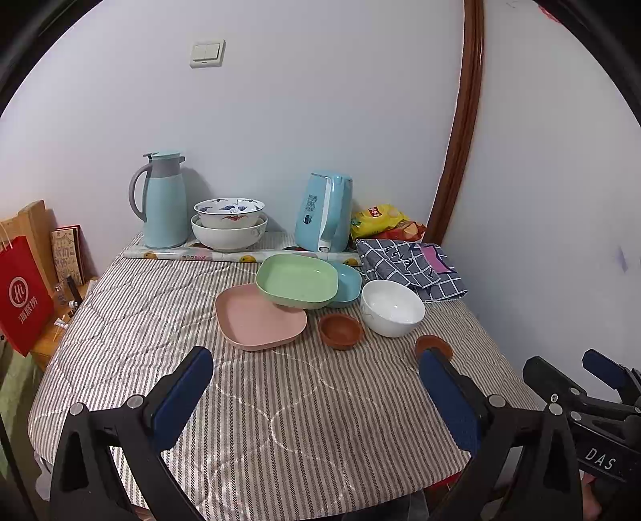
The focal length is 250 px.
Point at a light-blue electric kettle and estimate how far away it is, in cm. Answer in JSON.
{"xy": [325, 209], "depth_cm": 56.5}
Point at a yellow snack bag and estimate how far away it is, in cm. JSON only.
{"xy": [381, 217], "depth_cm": 67.6}
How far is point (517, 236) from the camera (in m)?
0.488
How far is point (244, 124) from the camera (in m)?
0.546
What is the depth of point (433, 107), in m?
0.591
